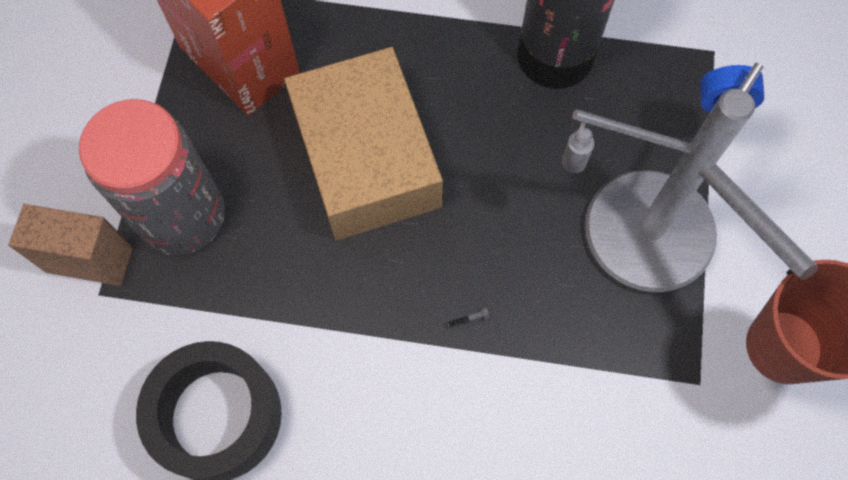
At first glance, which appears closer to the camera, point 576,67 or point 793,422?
point 793,422

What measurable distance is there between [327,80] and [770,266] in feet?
1.433

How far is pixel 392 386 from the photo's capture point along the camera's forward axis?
744mm

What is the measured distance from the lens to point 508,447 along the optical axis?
726 mm

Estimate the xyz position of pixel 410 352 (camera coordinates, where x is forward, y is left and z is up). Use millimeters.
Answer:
(754, 12, -99)

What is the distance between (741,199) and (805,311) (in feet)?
0.391

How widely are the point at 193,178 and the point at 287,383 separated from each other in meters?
0.194

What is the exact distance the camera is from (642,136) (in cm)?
60.8

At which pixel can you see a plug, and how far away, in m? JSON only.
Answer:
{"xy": [578, 151], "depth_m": 0.621}

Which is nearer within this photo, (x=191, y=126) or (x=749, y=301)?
(x=749, y=301)

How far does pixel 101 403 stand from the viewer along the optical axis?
740 mm

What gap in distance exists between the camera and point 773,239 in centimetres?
58.1

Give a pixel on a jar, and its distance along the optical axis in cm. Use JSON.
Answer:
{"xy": [152, 176], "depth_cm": 64.4}

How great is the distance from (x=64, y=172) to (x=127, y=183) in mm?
212

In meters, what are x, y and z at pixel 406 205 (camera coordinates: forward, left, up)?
(0.766, 0.016, 0.031)

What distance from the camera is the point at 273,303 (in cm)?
76.9

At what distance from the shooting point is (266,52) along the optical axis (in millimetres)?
776

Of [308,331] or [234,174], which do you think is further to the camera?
[234,174]

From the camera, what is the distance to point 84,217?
0.716 metres
